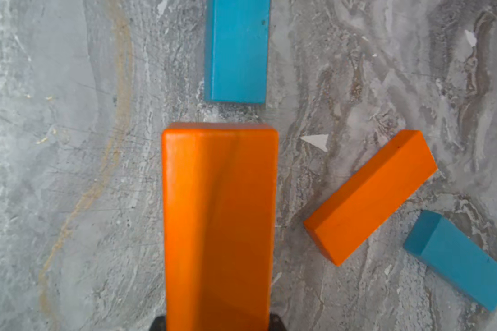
Question: Measure the orange block at (372, 194) for me, longest side. Give it in centimetres. Answer in JSON.
Answer: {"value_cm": 9}

Question: Width across the orange block at (372, 194), please. Give it in centimetres. Answer in JSON.
Answer: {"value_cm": 3}

Question: what is distance of the orange block at (372, 194) to the camera
Give it in centimetres. Answer in JSON.
Answer: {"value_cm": 18}

Question: Distance between the orange block at (372, 194) and the blue block at (441, 247) please
Give it in centimetres. Answer in JSON.
Answer: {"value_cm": 7}

Question: Can you tell how far the blue block at (441, 247) is from the camera (centimetres)? Answer in JSON.
Answer: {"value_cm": 20}

